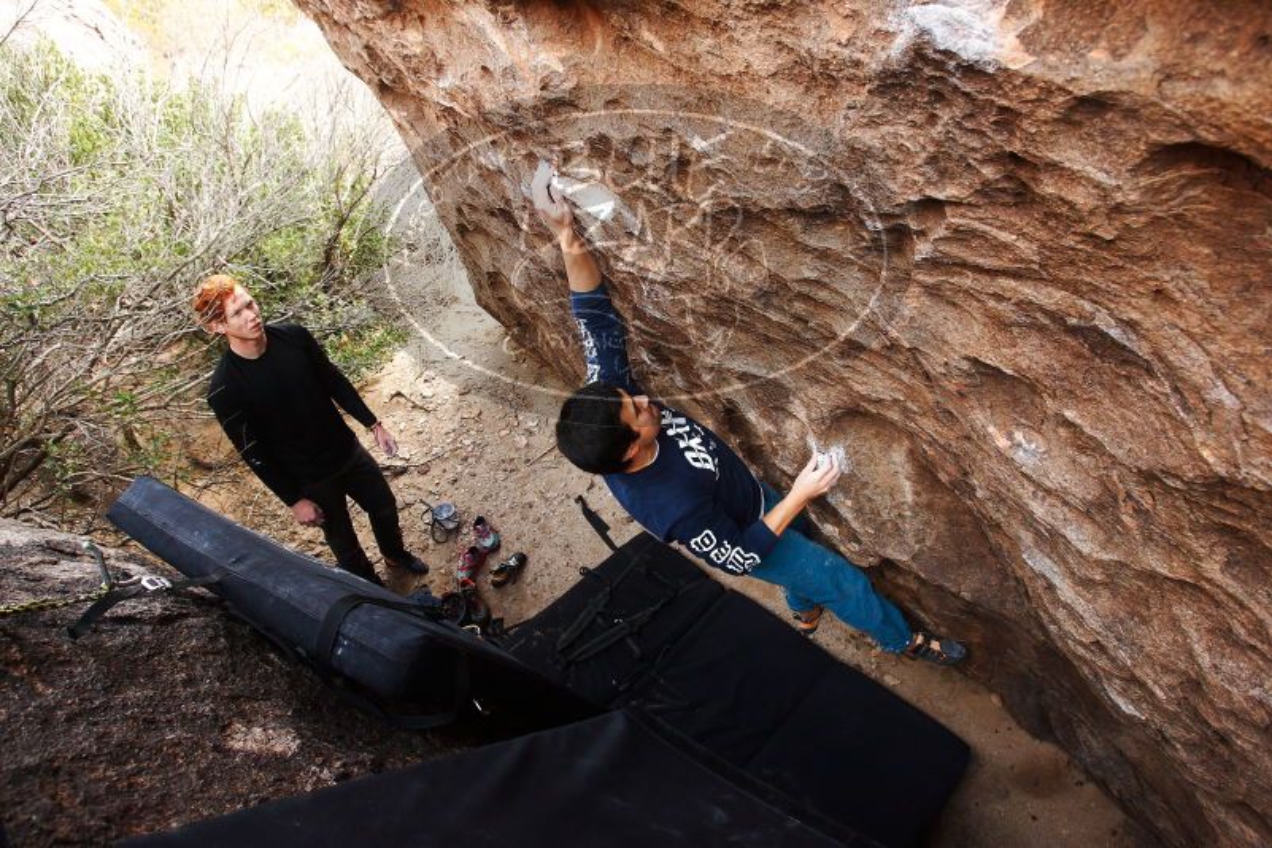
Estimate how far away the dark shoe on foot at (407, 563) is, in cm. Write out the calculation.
Edges: (384, 558), (428, 572)
Real span ≈ 25.0 cm
Span in pixels = sqrt((428 - 384)^2 + (572 - 558)^2) = 46 px
Focal length ≈ 780 px
Distance = focal length * real span / span in pixels = 780 * 25.0 / 46 = 423.9 cm
